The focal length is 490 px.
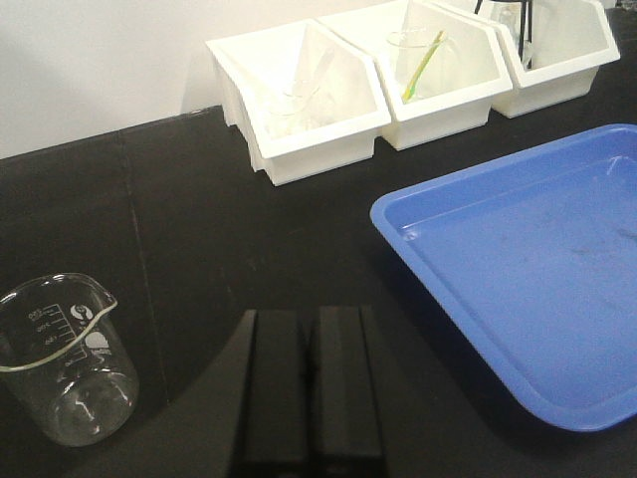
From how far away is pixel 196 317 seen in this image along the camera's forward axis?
42.4 cm

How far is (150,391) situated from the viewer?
0.371 metres

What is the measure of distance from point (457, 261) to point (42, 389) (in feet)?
1.099

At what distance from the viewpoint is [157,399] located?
1.202ft

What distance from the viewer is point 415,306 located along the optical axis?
41.1cm

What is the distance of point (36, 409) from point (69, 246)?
0.236m

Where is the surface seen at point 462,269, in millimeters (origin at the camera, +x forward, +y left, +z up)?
(436, -136, -47)

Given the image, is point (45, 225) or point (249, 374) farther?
point (45, 225)

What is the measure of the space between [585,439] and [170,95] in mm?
650

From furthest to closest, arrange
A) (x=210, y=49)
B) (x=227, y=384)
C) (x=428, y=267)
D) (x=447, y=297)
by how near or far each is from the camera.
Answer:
(x=210, y=49) > (x=428, y=267) > (x=447, y=297) > (x=227, y=384)

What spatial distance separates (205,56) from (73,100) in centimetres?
19.4

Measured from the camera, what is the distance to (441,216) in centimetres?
49.2

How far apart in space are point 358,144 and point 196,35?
0.303m

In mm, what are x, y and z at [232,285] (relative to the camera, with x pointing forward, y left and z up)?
(451, 70, -63)

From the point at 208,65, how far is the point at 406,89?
0.961 ft

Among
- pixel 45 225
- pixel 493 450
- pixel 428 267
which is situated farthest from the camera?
pixel 45 225

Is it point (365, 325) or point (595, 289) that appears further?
point (595, 289)

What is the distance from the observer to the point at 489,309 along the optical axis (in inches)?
15.70

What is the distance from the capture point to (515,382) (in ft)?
1.029

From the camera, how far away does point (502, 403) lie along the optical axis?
33.7 cm

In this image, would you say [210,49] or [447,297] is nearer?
[447,297]

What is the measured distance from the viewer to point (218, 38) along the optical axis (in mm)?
709

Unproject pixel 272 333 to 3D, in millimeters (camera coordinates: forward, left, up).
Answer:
(103, 8, -24)
